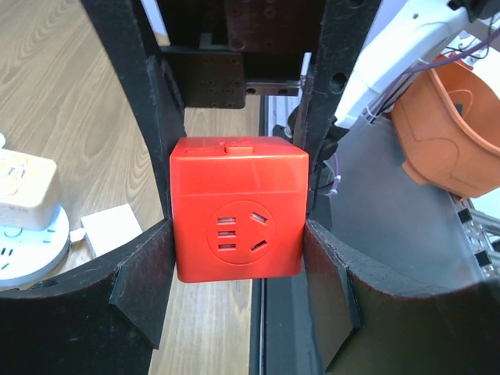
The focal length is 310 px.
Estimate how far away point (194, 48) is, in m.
0.161
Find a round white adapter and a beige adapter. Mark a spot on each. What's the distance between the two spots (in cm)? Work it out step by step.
Round white adapter: at (30, 253), depth ≈ 30.8 cm
Beige adapter: at (28, 176), depth ≈ 28.8 cm
Difference across the image ≈ 7.9 cm
Depth difference = 30.8 - 28.8 = 2.0 cm
Straight-line distance = √(difference across the image² + depth difference²) = √(7.9² + 2.0²) = 8.1 cm
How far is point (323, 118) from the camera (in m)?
0.142
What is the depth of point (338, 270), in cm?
8.7
